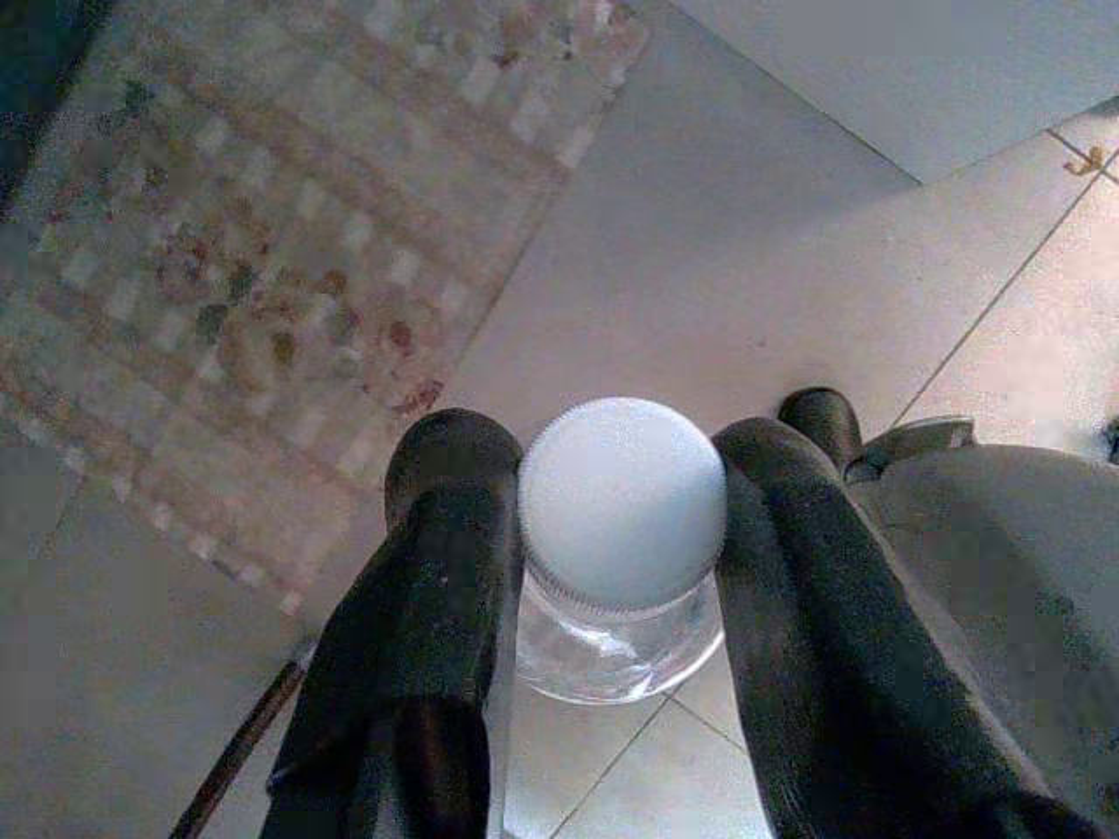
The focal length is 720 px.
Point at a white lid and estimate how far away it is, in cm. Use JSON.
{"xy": [623, 481], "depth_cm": 8.8}
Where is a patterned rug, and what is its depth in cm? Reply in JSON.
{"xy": [305, 187], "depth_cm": 66.0}
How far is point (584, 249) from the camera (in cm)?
63.1
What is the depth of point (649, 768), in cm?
69.3
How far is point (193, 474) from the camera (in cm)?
71.5
